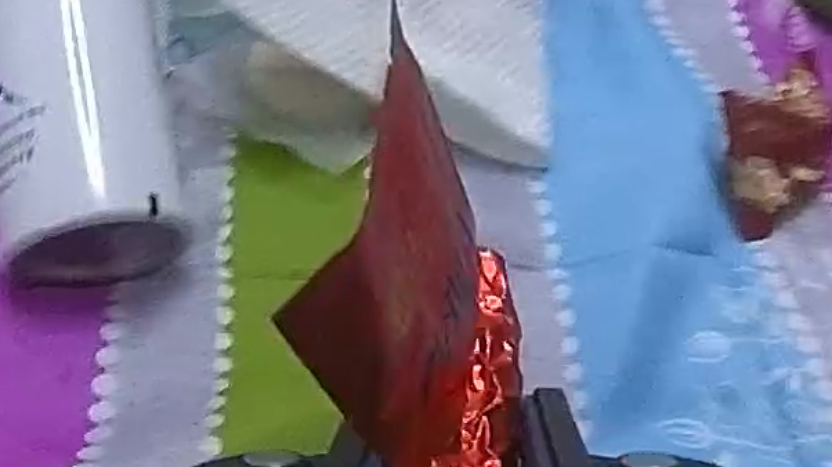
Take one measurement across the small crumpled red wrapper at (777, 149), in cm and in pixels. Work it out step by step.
Physical size ≈ 4.6 cm
Endpoints: (753, 93), (802, 208)
Size in the image = √((802 − 753)² + (208 − 93)²) = 125 px
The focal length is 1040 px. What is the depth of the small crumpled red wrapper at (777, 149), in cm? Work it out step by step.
Distance from the camera = focal length × physical size ÷ size in the image = 1040 × 4.6 ÷ 125 = 38.3 cm
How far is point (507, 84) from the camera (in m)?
0.367
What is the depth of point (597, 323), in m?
0.320
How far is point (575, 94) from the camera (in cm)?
39.3
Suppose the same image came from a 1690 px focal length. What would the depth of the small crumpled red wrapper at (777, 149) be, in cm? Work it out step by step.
Distance from the camera = focal length × physical size ÷ size in the image = 1690 × 4.6 ÷ 125 = 62.2 cm
